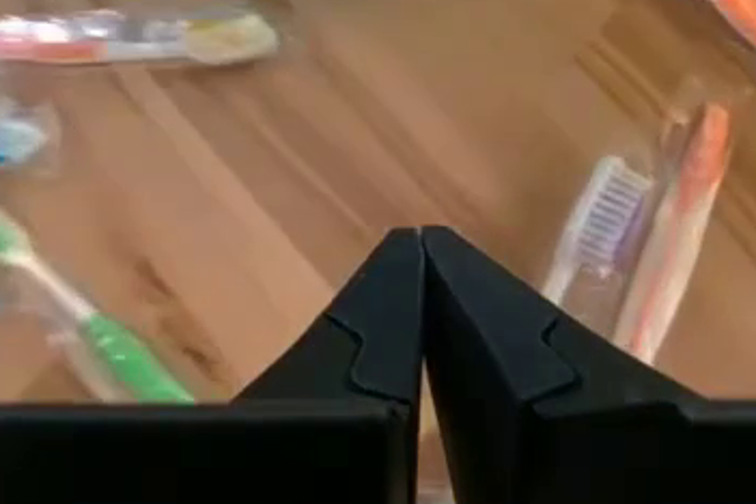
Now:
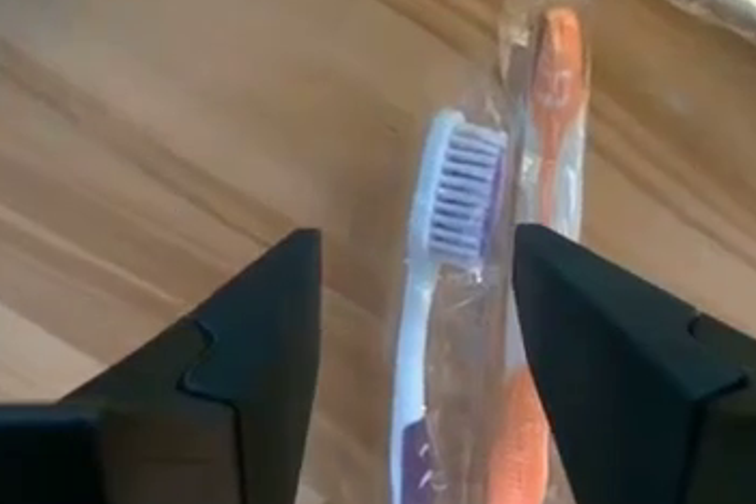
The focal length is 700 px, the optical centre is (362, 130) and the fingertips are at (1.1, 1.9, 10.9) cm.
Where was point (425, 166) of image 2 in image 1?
[587, 190]
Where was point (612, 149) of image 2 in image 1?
[734, 222]
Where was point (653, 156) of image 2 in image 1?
out of view
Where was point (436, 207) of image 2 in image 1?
[588, 220]
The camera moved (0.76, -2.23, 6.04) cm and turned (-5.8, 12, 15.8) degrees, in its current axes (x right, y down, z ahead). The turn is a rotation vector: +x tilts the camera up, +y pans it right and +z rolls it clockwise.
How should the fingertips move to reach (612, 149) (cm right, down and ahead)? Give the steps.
Match in image 1: (734, 222)
Lens distortion: small
With the camera's turn undone = (734, 222) rotated by (5.8, -12, -15.8) degrees = (564, 70)
Disparity in y = 70 − 149 = -79 px
Pixels from centre = 70 − 130 = -60 px
Depth = (focal length × move down − pixels from centre × move ahead) / disparity = (700 × (-2.23) − (-60) × 6.04) / (-79) = (-1561 − (-362.4)) / (-79) = -1198.6 / (-79) = 15.2 cm
Right of the camera = (x − centre x) × depth / focal length = (612 − 362) × 15.2 / 700 = 5.4 cm
Down from the camera = (y − centre y) × depth / focal length = (149 − 130) × 15.2 / 700 = 0.4 cm
Offset = (right, down, depth) − fingertips = (5.4, 0.4, 15.2) − (1.1, 1.9, 10.9) = (4.3, -1.5, 4.3) cm
Would the fingertips close on that exact spot? no
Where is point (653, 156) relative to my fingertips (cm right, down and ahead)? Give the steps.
Match in image 1: out of view, so can't triangulate
Estimated depth ≈ 15.1 cm
Right of the camera = (x − centre x) × depth / focal length = (653 − 362) × 15.1 / 700 = 6.3 cm
Down from the camera = (y − centre y) × depth / focal length = (156 − 130) × 15.1 / 700 = 0.6 cm
Offset = (right, down, depth) − fingertips = (6.3, 0.6, 15.1) − (1.1, 1.9, 10.9) = (5.2, -1.3, 4.2) cm
Would the fingertips close on that exact spot? no
